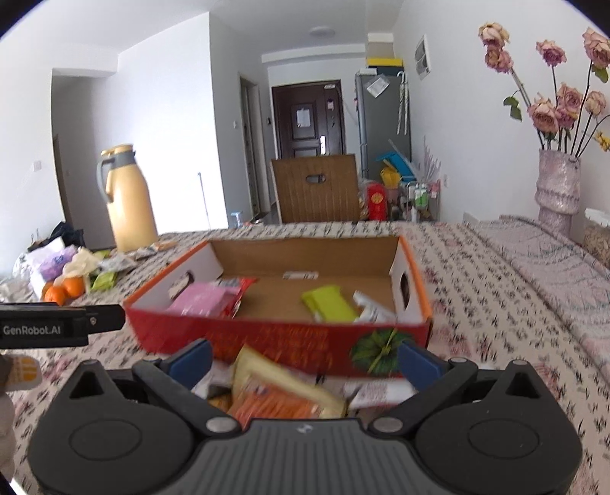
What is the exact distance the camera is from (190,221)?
2.927 meters

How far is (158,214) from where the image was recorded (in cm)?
293.5

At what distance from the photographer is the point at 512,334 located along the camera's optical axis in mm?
272

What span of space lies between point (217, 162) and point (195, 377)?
290.4cm

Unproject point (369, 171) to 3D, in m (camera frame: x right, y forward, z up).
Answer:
(0.685, 2.885, 1.128)

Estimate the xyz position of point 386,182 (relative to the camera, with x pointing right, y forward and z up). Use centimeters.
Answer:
(77.0, 254.8, 89.1)

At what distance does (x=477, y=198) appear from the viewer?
1.234 meters

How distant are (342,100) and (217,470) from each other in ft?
16.179

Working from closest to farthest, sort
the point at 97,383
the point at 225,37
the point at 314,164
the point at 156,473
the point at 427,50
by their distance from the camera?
the point at 156,473
the point at 97,383
the point at 314,164
the point at 427,50
the point at 225,37

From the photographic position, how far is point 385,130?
104.88 inches

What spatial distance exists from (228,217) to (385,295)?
278.0 cm

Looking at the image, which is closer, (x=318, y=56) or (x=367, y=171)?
(x=367, y=171)

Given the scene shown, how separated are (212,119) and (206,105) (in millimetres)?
181

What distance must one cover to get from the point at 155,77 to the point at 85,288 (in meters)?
3.050

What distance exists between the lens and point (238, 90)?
290.9 centimetres

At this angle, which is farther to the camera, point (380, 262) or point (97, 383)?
point (380, 262)

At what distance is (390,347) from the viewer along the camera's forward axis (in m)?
0.226

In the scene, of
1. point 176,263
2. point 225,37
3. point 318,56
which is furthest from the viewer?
point 318,56

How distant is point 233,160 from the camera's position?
2976 mm

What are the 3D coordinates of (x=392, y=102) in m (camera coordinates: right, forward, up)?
(0.904, 2.500, 1.822)

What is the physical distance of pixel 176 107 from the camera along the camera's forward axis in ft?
7.788

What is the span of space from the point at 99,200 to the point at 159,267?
3562mm

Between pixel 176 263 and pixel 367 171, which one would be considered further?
pixel 367 171
